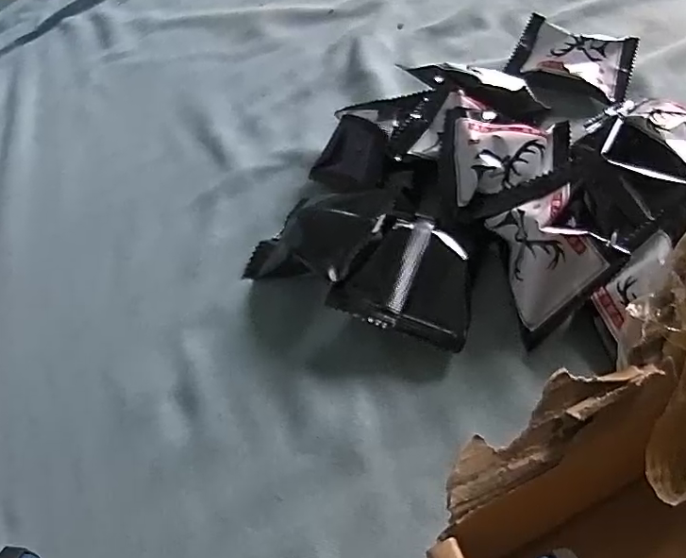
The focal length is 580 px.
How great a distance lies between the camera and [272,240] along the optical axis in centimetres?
28.5

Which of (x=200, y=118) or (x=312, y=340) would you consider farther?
(x=200, y=118)

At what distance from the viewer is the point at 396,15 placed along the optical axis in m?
0.39

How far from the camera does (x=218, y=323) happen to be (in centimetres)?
26.8

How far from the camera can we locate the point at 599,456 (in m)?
0.14

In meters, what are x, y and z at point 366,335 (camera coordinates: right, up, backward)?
(0.010, -0.024, -0.247)

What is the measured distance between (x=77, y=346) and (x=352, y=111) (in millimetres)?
188

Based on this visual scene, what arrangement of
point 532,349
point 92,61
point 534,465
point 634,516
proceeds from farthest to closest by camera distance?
point 92,61 → point 532,349 → point 634,516 → point 534,465

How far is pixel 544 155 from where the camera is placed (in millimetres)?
240

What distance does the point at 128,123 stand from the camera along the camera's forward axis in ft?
1.30

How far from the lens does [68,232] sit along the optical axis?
1.117 ft

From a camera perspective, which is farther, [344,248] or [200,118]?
[200,118]

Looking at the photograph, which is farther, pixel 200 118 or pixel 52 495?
pixel 200 118

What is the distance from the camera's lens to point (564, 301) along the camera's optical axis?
22.0cm

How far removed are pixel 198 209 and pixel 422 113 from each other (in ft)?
0.43

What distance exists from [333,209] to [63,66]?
412 mm

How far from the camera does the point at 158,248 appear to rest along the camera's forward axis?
0.31 metres

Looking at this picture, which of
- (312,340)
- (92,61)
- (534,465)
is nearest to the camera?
(534,465)

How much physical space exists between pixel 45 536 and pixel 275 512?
4.43 inches

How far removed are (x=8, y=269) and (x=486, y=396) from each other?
0.992 feet

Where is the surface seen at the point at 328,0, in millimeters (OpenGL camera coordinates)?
(-7, 226, -433)

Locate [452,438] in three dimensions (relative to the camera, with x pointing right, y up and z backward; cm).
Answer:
(4.2, -5.9, -21.3)

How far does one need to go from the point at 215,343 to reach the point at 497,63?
0.24 meters
